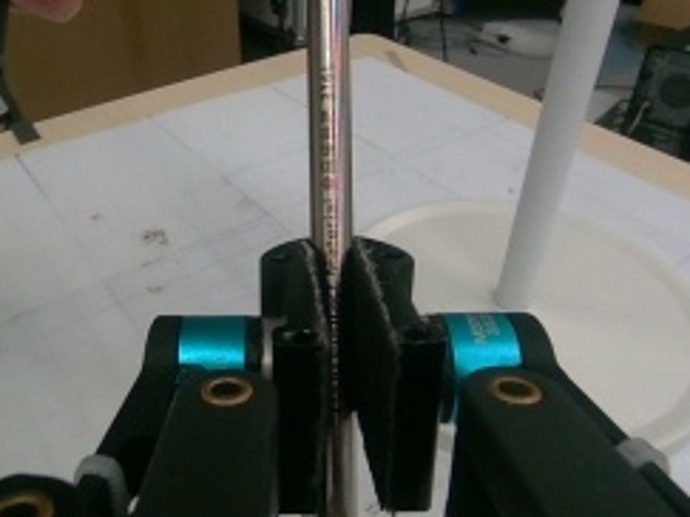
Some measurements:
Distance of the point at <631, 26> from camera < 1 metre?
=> No
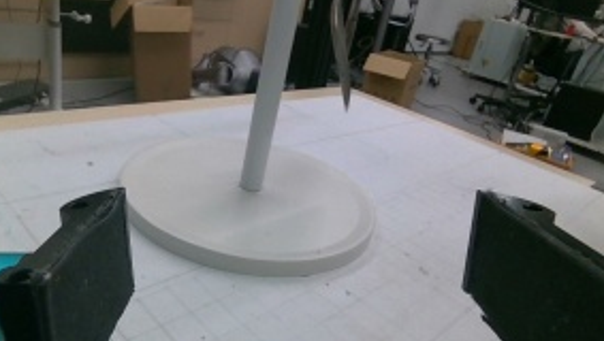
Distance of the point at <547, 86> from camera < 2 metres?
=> No
